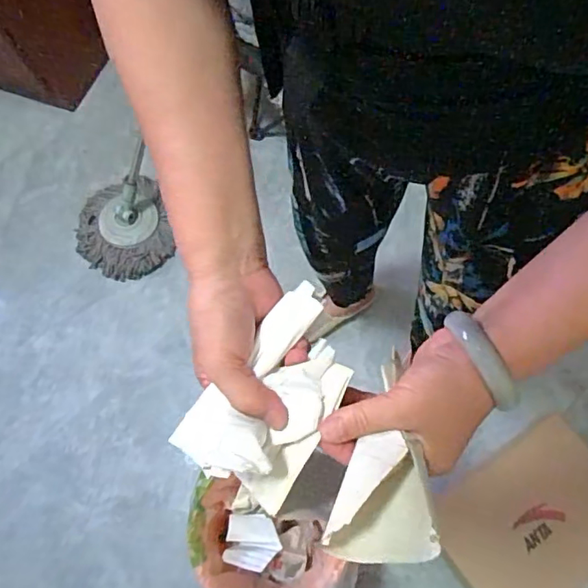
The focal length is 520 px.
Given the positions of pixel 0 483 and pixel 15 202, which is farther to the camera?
pixel 15 202

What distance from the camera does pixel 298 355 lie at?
362 millimetres

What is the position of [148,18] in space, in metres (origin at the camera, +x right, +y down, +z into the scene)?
(-0.092, -0.175, 0.332)

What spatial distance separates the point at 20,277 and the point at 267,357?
1.213 metres

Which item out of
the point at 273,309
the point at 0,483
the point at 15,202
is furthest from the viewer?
the point at 15,202

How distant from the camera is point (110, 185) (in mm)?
1439

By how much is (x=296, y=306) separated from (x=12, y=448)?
44.36 inches

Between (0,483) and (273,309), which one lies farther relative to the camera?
(0,483)

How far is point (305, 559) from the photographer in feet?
3.103

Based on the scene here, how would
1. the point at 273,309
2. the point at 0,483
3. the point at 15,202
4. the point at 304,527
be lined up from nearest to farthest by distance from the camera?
1. the point at 273,309
2. the point at 304,527
3. the point at 0,483
4. the point at 15,202

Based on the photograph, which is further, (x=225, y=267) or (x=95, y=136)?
(x=95, y=136)

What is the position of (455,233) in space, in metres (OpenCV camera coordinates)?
(0.163, -0.060, 0.526)

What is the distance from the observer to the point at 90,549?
45.08 inches

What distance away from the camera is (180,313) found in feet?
4.306

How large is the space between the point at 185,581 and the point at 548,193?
104.6 centimetres

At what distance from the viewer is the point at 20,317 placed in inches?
51.69

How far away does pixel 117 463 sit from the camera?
3.933 feet

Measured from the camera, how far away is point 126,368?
49.87 inches

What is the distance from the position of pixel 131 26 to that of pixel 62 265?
115.0 centimetres

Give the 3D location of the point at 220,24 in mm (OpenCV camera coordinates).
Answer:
(-49, -181, 351)

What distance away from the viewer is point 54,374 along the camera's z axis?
1.274m

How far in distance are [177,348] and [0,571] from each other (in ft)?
1.954

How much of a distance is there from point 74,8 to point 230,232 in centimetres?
133.7
